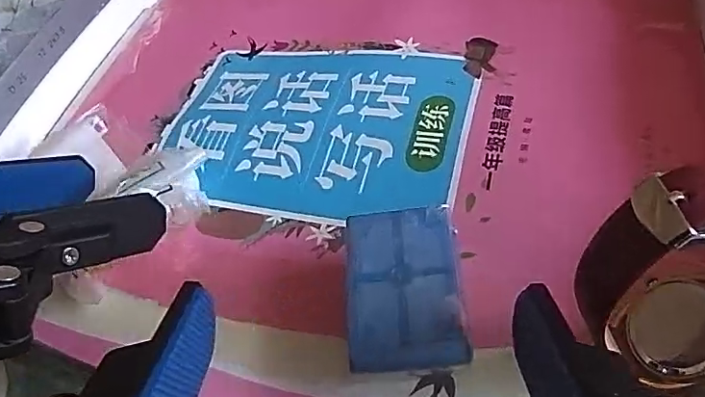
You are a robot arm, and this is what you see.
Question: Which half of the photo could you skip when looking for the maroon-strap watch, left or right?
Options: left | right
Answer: left

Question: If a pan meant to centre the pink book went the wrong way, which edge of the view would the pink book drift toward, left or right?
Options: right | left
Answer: right

